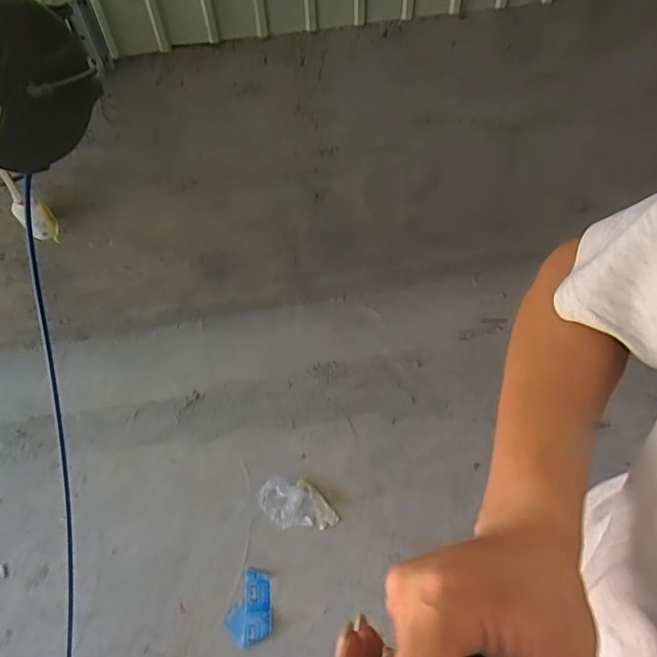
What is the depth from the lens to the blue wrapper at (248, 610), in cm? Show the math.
Opposite edges: (248, 567), (248, 647)
Physical span parallel to the image plane ≈ 20.4 cm
Span in the image = 647 - 567 = 80 px
Focal length ≈ 490 px
Depth = focal length · physical span / span in the image = 490 · 20.4 / 80 = 125.0 cm
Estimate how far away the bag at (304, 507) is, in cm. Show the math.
Opposite edges: (259, 506), (335, 509)
Physical span parallel to the image plane ≈ 21.3 cm
Span in the image = √((335 - 259)² + (509 - 506)²) = 76 px
Depth = focal length · physical span / span in the image = 490 · 21.3 / 76 = 137.3 cm
